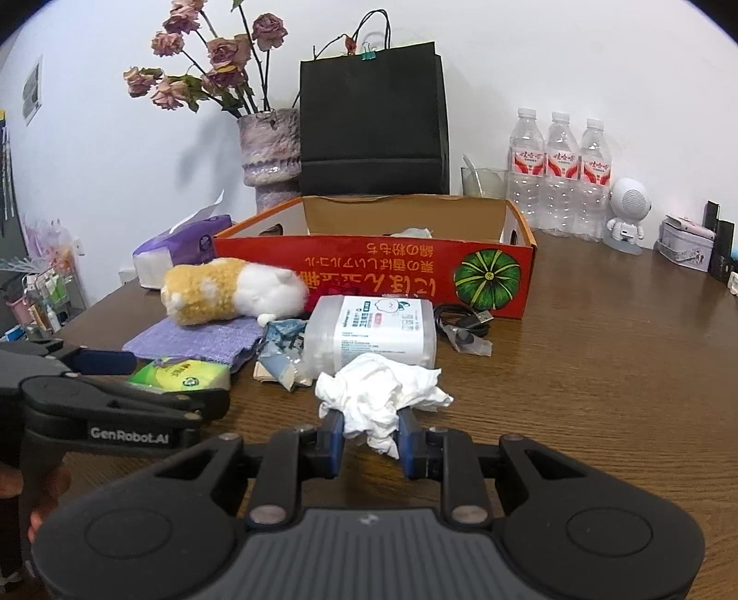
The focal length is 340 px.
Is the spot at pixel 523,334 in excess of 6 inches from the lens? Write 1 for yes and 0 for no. 1
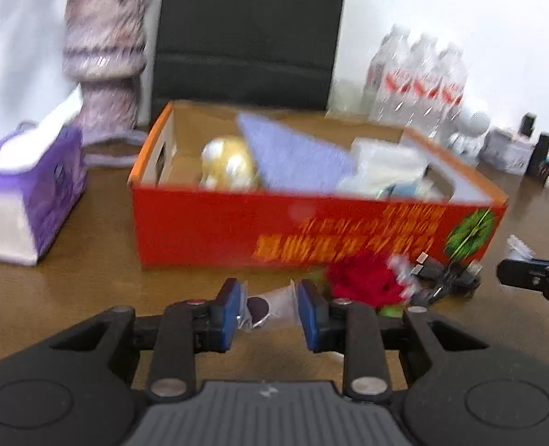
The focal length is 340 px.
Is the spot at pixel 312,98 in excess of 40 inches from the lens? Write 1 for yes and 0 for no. 0
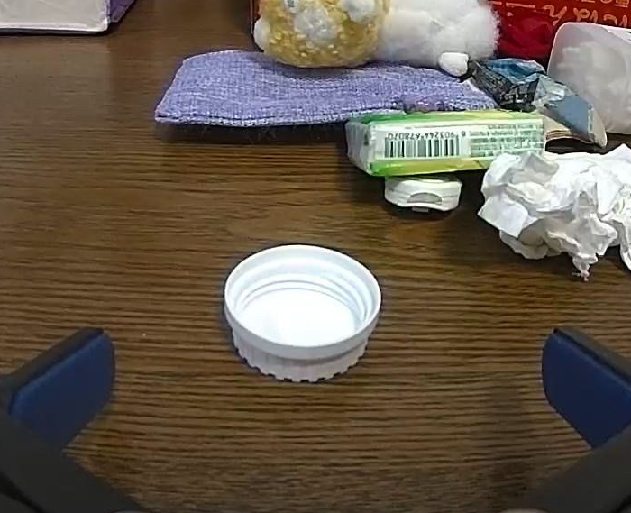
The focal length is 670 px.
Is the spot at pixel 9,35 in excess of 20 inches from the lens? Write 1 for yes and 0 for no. 0
